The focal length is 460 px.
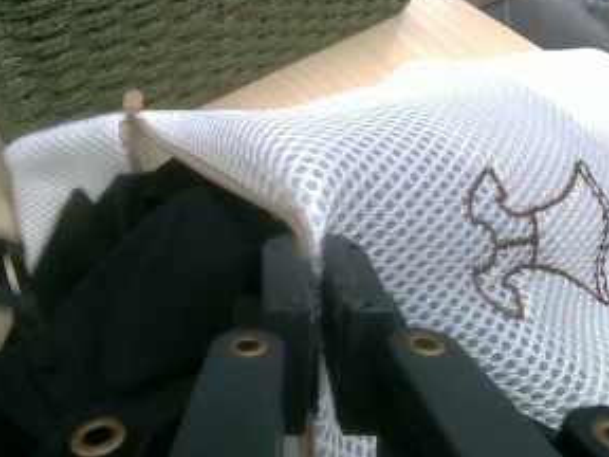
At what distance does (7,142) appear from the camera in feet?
0.929

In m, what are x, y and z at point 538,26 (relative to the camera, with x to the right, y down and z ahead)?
(0.856, -0.744, 1.778)

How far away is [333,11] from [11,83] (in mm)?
249

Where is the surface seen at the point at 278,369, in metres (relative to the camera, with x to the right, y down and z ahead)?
(-0.004, 0.020, 0.064)

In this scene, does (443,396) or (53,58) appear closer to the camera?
(443,396)

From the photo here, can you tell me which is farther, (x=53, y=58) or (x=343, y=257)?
(x=53, y=58)

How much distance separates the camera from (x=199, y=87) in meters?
0.325

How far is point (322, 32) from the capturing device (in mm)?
383

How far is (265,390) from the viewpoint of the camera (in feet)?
0.195

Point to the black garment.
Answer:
(155, 271)

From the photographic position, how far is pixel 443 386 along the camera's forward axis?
0.062 metres

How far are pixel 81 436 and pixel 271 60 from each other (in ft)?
1.130

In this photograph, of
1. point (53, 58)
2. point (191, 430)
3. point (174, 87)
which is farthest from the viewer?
point (174, 87)

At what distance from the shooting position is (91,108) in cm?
27.0

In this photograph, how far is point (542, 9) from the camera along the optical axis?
185.2 cm

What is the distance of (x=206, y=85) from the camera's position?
327 millimetres

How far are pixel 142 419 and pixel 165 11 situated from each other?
262 millimetres

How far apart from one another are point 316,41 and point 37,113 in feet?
0.753
